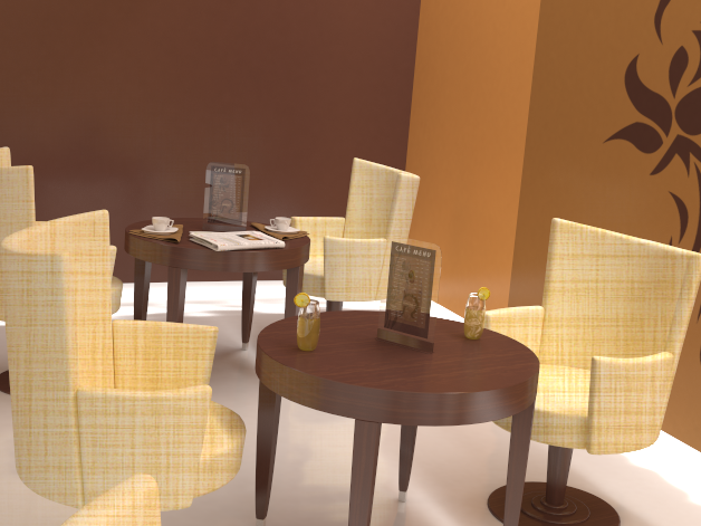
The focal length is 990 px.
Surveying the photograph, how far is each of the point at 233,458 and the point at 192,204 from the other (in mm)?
3585

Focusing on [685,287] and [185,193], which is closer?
[685,287]

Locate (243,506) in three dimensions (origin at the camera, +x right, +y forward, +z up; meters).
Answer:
(-0.36, 3.47, -0.83)

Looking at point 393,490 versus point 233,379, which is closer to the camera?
point 393,490

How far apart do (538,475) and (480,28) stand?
2.86 m

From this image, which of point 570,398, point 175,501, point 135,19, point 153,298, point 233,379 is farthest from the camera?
point 153,298

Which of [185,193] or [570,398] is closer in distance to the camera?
[570,398]

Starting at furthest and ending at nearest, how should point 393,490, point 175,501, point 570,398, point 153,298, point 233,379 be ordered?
point 153,298 → point 233,379 → point 393,490 → point 570,398 → point 175,501

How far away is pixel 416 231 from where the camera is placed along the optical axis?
6.54 meters

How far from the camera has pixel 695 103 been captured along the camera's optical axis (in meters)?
4.01

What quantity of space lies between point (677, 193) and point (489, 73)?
1803 millimetres

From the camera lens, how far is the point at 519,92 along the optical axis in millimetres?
5321

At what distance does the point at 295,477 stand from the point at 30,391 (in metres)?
1.39

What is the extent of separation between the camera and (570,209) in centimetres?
486

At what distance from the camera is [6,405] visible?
4.24 metres

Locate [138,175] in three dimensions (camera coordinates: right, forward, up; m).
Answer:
(-1.27, 6.02, 0.53)

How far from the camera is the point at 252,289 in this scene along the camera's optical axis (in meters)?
5.21

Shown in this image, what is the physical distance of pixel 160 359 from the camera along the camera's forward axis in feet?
10.4

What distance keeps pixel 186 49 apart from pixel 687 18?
10.1 feet

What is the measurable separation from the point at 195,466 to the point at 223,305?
3615 millimetres

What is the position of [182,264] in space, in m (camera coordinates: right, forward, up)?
(-0.73, 4.38, 0.00)

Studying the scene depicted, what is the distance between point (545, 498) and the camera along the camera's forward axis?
360 centimetres

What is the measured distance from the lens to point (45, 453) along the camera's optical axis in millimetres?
2590
